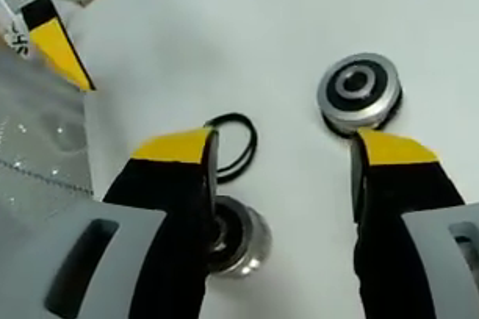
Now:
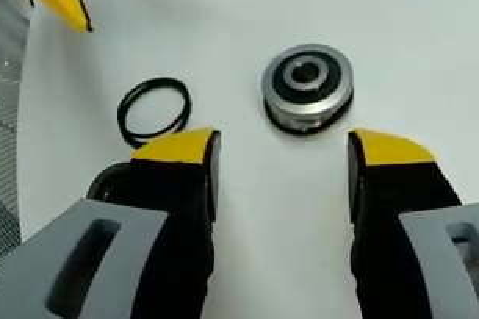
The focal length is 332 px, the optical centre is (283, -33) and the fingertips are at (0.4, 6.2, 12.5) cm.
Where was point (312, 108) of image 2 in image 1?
[366, 112]
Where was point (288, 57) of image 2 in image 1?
[337, 70]
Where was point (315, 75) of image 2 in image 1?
[364, 82]
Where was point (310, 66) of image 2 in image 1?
[359, 75]
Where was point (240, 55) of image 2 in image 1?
[287, 78]
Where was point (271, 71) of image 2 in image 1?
[324, 86]
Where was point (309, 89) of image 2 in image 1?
[361, 96]
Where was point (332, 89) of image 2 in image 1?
[382, 92]
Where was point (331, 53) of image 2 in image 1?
[375, 60]
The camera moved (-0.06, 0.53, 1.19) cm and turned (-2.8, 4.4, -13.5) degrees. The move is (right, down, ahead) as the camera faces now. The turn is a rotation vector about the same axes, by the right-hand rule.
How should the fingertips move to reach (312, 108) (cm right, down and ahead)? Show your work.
In image 1: (366, 112)
Lens distortion: too large to triangulate
Depth ≈ 13.0 cm
Right of the camera ≈ 1.2 cm
Down from the camera ≈ 5.9 cm
Offset = (right, down, depth) − fingertips = (1.2, 5.9, 13.0) − (0.4, 6.2, 12.5) = (0.8, -0.3, 0.5) cm
Between the fingers? yes
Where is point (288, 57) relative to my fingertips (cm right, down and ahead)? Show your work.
In image 1: (337, 70)
Lens distortion: small
Without the rotation = (337, 70) rotated by (2.8, -4.4, 13.5) degrees = (288, 59)
Shift in y = 59 − 57 = 2 px, too small to triangulate
Depth ≈ 15.5 cm
Right of the camera = (x − centre x) × depth ÷ focal length = (288 − 283) × 15.5 ÷ 332 = 0.2 cm
Down from the camera = (y − centre y) × depth ÷ focal length = (57 − (-33)) × 15.5 ÷ 332 = 4.2 cm
Offset = (right, down, depth) − fingertips = (0.2, 4.2, 15.5) − (0.4, 6.2, 12.5) = (-0.2, -2.0, 3.0) cm
Between the fingers? no
